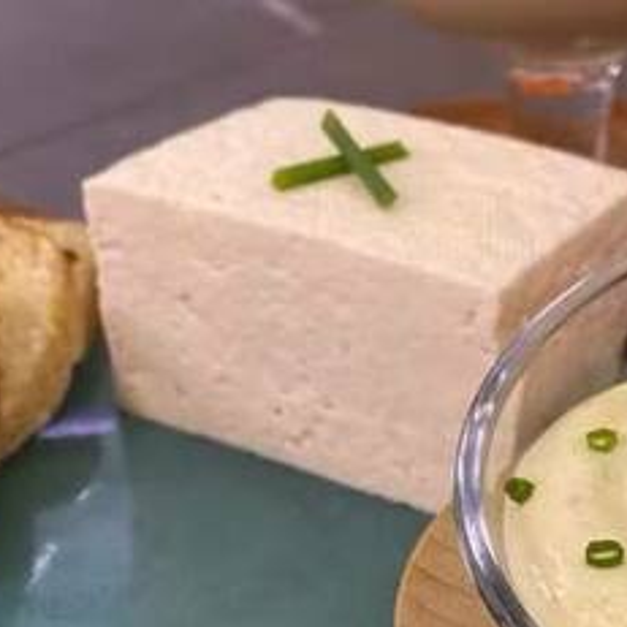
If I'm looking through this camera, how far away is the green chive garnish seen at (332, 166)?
544 millimeters

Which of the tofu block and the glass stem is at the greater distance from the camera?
the glass stem

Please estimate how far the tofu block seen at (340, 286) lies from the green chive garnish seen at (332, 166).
28 millimeters

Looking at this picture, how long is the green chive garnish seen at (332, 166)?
26 millimeters

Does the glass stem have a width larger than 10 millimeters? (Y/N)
Y

